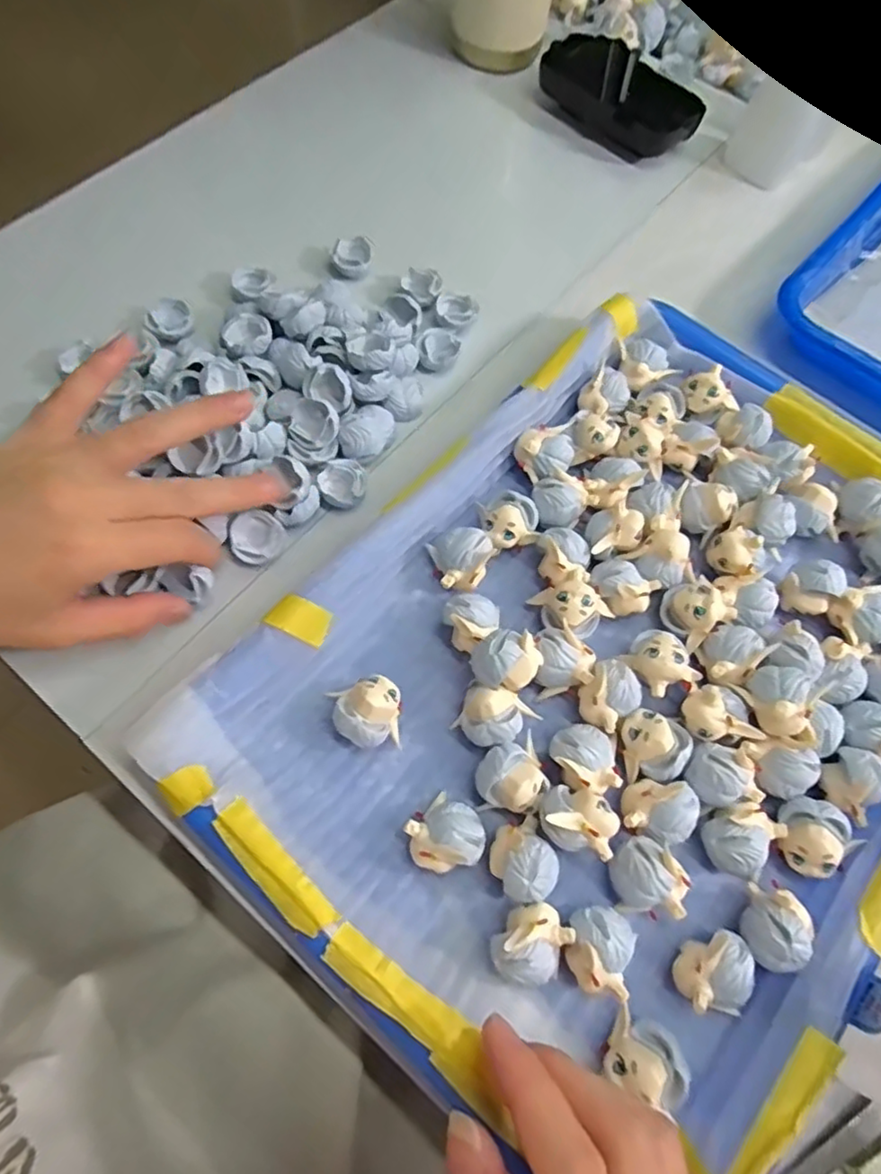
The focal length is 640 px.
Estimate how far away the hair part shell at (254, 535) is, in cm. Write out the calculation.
Edges: (227, 538), (289, 538)
Physical size ≈ 2.8 cm
Size in the image = 289 - 227 = 62 px
Distance from the camera = focal length * physical size / size in the image = 640 * 2.8 / 62 = 28.9 cm
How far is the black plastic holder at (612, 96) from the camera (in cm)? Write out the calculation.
Edges: (550, 44), (682, 142)
Physical size ≈ 10.9 cm
Size in the image = sqrt((682 - 550)^2 + (142 - 44)^2) = 164 px
Distance from the camera = focal length * physical size / size in the image = 640 * 10.9 / 164 = 42.5 cm
